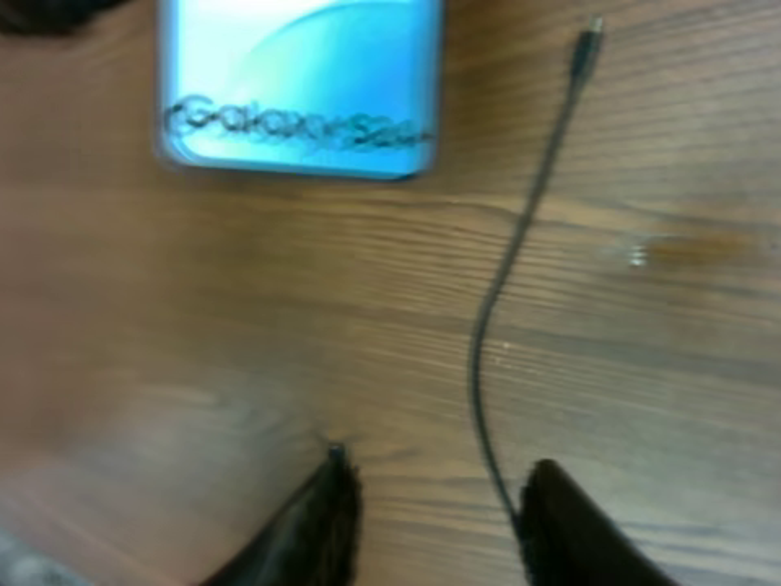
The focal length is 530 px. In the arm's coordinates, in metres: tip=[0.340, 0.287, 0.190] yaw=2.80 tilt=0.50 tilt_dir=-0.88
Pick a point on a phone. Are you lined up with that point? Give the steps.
Phone: pixel (298, 88)
Going straight down, the gripper lands at: (619, 298)
Gap right in the picture ~ -0.075 m
Gap up in the picture ~ 0.083 m
Picture right, in the arm's axes = (cos(yaw), sin(yaw)) = (cos(2.80), sin(2.80)) = (-0.942, 0.335)
Picture up, in the arm's axes = (-sin(yaw), cos(yaw)) = (-0.335, -0.942)
Move = gap right * picture right + gap up * picture up = -0.075 * (-0.942, 0.335) + 0.083 * (-0.335, -0.942) = (0.043, -0.103) m
New position = tip + move = (0.340, 0.287) + (0.043, -0.103) = (0.383, 0.184) m
Length of the move = sqrt(0.043**2 + (-0.103)**2) = 0.112 m
Lined up (within 0.02 m)? 0.112 >= 0.02, so no
